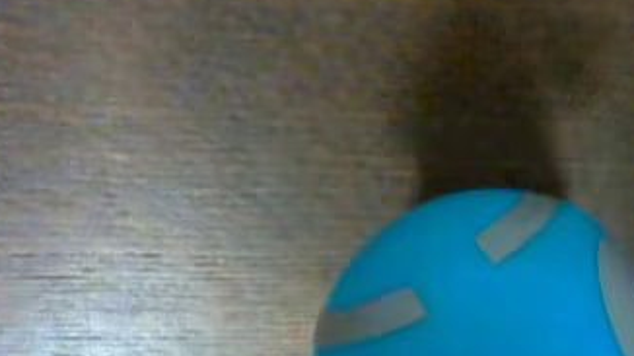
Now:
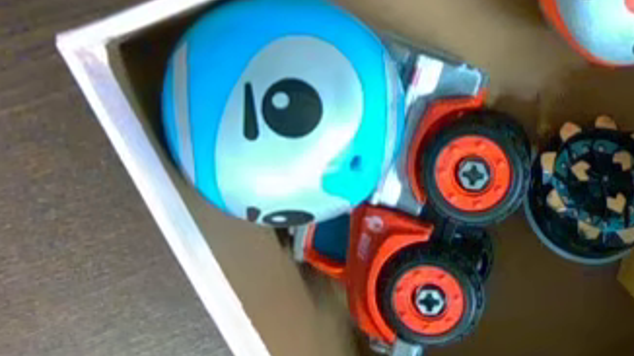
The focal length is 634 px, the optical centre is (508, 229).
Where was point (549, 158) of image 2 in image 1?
out of view
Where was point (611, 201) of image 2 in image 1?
out of view
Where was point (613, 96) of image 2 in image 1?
out of view
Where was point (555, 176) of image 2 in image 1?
out of view
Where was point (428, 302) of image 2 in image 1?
out of view
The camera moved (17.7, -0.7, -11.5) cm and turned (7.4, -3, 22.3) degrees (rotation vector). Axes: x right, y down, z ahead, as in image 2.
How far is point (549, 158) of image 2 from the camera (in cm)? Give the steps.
In image 1: out of view, so can't triangulate
Depth ≈ 23.1 cm
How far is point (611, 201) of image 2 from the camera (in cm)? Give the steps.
In image 1: out of view, so can't triangulate
Depth ≈ 23.2 cm
